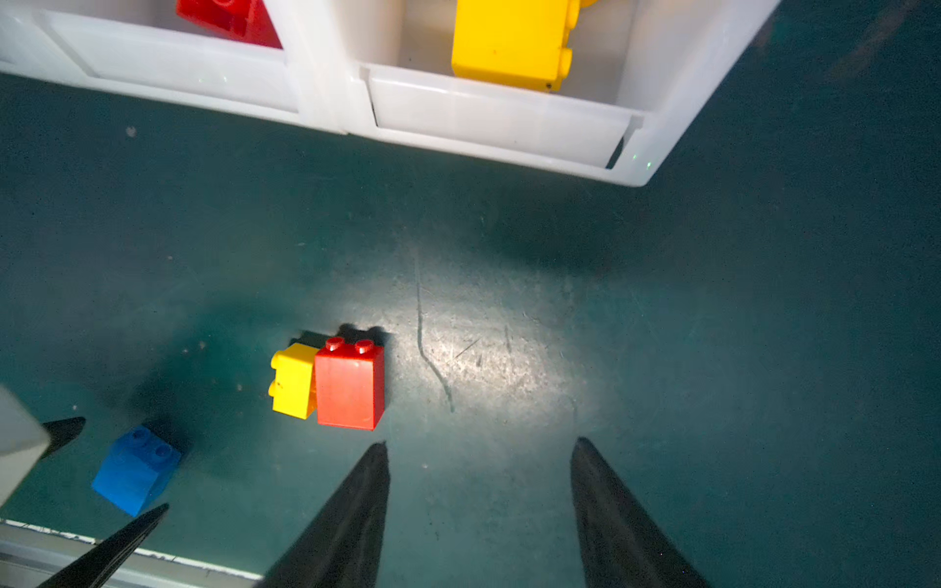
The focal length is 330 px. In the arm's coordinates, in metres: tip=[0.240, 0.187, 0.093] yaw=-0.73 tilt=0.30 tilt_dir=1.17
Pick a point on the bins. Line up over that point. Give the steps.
Bins: pixel (499, 117)
Going straight down, the gripper lands at: (483, 345)
Error right in the picture ≈ 0.007 m
Error up in the picture ≈ 0.097 m
Picture right, in the arm's axes = (cos(yaw), sin(yaw)) = (cos(-0.73), sin(-0.73)) = (0.745, -0.667)
Picture up, in the arm's axes = (-sin(yaw), cos(yaw)) = (0.667, 0.745)
Move = error right * picture right + error up * picture up = 0.007 * (0.745, -0.667) + 0.097 * (0.667, 0.745) = (0.070, 0.068) m
Goal = tip + move = (0.240, 0.187) + (0.070, 0.068) = (0.310, 0.255) m
Distance to move = sqrt(0.070^2 + 0.068^2) = 0.098 m
Already lined up (within 0.02 m)? 0.098 >= 0.02, so no
